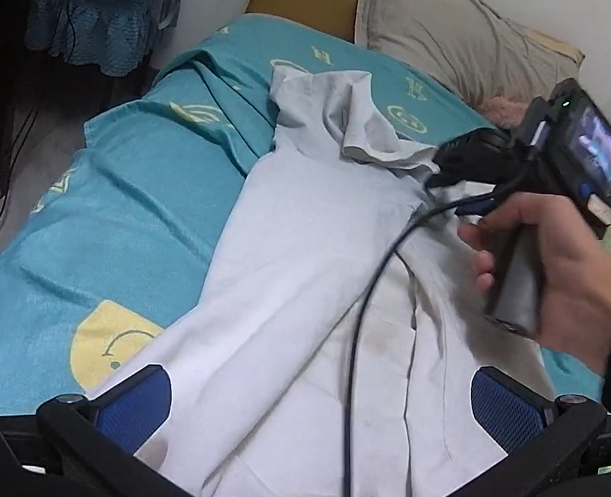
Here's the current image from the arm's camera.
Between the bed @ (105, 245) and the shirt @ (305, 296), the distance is 13.7 cm.
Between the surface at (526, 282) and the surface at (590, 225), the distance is 7.9 cm.
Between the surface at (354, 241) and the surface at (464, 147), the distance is 11.5 cm.
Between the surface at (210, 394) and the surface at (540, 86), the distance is 117.5 cm.
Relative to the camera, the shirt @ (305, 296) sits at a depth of 29.7 cm.
